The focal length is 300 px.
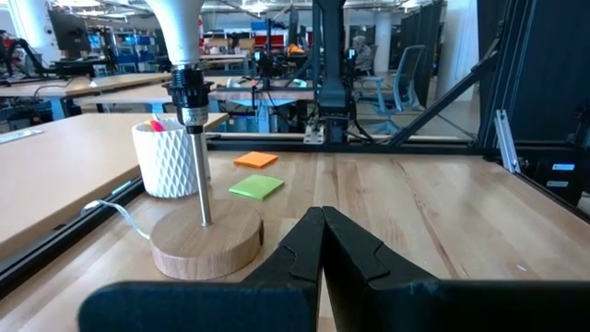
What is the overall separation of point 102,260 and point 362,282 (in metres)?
0.411

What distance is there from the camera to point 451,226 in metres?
0.429

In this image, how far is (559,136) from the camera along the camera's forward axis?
68.4 centimetres

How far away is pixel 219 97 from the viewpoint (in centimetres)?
219.0

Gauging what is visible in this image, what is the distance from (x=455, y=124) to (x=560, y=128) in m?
3.171

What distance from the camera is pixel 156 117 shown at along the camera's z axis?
1.815 feet

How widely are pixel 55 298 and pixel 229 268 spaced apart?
18.1 cm

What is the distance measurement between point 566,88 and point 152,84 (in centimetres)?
290.0

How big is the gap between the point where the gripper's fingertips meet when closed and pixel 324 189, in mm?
444

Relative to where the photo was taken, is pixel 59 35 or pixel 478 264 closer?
pixel 478 264

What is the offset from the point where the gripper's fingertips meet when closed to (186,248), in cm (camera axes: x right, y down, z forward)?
(-13.6, 7.2, 23.0)

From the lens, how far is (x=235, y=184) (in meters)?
0.570

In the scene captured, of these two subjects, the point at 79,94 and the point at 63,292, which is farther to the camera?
the point at 79,94

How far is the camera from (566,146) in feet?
2.238

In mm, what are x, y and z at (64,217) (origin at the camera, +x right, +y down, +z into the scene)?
(-422, 88, 536)

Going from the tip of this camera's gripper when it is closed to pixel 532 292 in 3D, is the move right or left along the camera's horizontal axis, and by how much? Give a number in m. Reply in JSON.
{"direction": "right", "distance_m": 0.018}

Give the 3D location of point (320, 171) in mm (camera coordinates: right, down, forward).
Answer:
(49, 7, 629)

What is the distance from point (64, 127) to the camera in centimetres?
114.7

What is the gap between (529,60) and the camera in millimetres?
625

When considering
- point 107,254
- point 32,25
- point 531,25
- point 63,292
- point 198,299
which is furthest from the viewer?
point 32,25

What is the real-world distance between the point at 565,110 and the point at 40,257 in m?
0.995

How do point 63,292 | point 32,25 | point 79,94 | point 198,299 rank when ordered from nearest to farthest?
point 198,299
point 63,292
point 79,94
point 32,25

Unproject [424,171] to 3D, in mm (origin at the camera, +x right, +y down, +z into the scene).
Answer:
(268, 5, 627)

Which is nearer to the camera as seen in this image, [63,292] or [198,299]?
[198,299]

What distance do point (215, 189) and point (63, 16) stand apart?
4.160m

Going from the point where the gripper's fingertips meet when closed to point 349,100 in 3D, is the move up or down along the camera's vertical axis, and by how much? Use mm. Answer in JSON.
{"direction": "up", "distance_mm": 180}

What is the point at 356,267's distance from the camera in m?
0.065
